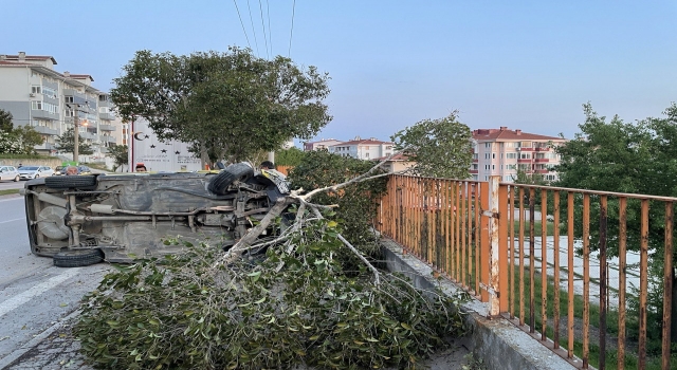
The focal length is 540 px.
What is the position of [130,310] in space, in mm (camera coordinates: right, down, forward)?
(-1588, 958, 4102)

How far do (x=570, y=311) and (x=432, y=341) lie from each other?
129cm

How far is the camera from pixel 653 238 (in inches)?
302

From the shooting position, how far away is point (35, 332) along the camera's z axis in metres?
5.10

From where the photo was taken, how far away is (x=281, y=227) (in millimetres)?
5477

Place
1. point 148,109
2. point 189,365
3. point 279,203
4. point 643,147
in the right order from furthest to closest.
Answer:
point 148,109 > point 643,147 > point 279,203 > point 189,365

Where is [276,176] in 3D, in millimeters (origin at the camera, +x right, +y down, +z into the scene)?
(-919, -133, 7969)

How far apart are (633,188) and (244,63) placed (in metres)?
17.9

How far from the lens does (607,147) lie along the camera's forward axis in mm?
10375

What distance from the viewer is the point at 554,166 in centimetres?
1257

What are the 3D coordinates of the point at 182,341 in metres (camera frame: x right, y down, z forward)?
(-1.08, 1.09, 3.71)

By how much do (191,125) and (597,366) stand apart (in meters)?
19.3

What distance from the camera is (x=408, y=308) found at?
4.12 metres

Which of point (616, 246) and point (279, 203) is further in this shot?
point (616, 246)

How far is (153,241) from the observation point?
7.81 m

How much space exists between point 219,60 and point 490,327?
21701mm

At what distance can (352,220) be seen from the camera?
21.8 ft

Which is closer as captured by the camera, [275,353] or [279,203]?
[275,353]

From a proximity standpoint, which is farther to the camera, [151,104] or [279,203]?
[151,104]

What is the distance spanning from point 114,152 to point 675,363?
261 ft

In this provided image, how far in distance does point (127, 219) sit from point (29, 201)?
1889 millimetres

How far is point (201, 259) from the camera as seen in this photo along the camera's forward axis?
178 inches

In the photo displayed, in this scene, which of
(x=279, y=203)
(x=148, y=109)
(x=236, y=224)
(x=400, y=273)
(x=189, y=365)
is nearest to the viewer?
(x=189, y=365)
